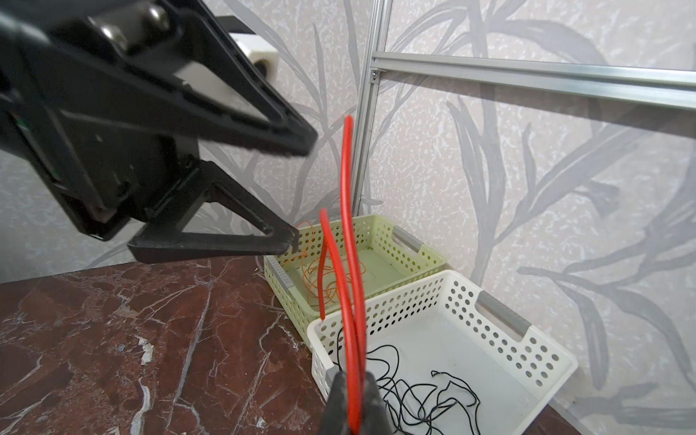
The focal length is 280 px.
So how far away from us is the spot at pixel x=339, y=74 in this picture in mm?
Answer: 658
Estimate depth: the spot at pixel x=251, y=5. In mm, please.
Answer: 524
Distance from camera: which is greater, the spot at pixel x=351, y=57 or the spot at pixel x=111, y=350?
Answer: spot at pixel x=351, y=57
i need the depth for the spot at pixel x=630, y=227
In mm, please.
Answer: 335
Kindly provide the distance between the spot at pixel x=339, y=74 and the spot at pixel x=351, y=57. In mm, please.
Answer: 44
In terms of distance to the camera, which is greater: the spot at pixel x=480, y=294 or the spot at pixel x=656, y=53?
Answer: spot at pixel x=480, y=294
